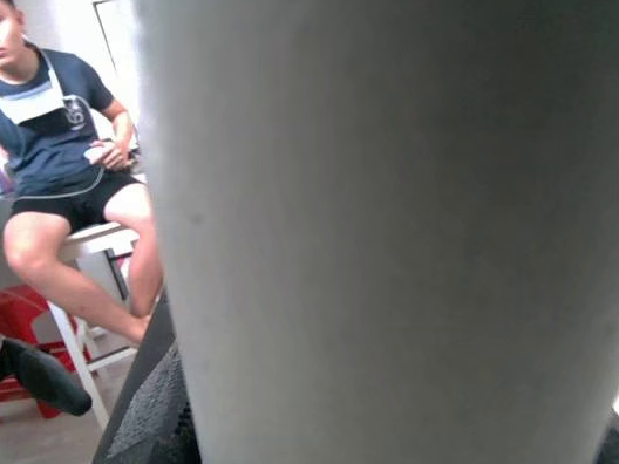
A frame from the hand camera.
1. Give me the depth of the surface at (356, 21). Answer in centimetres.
4 cm
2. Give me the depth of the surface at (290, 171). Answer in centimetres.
4 cm
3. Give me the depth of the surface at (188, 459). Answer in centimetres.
6 cm
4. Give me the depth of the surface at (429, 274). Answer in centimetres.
4 cm
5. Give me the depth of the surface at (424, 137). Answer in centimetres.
4 cm
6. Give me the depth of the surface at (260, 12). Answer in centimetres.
4 cm
